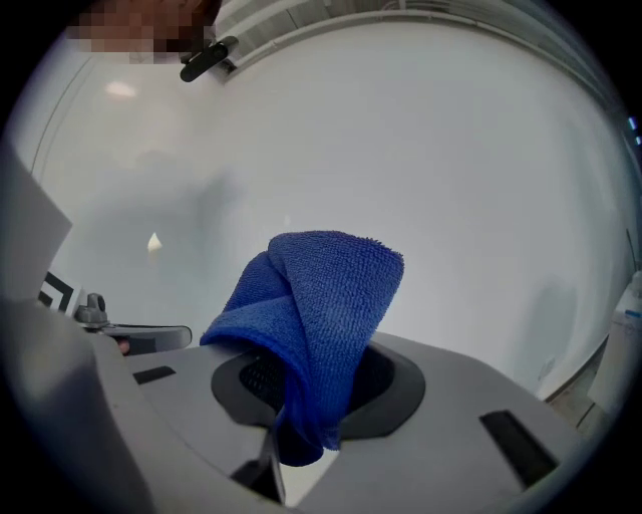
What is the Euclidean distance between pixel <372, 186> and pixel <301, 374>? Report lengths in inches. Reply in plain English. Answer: Best guess: 17.7 inches.
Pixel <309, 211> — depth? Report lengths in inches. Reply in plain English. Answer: I'd estimate 17.8 inches.
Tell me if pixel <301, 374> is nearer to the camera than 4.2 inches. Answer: yes
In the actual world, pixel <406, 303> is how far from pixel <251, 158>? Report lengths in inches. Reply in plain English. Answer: 28.5 inches or so.
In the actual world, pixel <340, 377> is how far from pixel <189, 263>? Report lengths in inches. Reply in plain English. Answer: Roughly 31.6 inches in a straight line.
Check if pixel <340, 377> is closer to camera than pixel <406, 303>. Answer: yes
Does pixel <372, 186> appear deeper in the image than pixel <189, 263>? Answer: no
